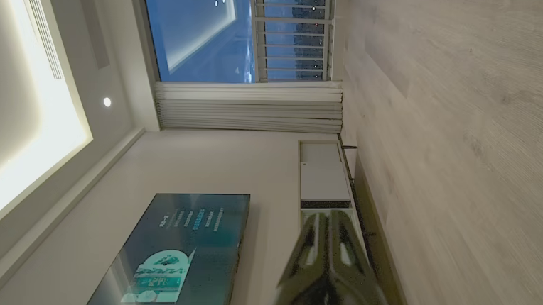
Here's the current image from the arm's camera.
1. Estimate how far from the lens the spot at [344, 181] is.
2.34 metres or so.
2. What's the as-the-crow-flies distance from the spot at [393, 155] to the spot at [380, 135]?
I'd say 0.34 metres.
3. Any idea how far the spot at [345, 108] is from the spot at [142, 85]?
Somewhere around 2.26 metres.
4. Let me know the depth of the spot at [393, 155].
It's about 1.85 metres away.
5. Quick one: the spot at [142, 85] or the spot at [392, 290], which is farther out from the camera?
Farther: the spot at [142, 85]
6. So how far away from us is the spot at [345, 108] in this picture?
About 3.68 metres.
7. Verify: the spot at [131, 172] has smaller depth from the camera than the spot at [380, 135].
No
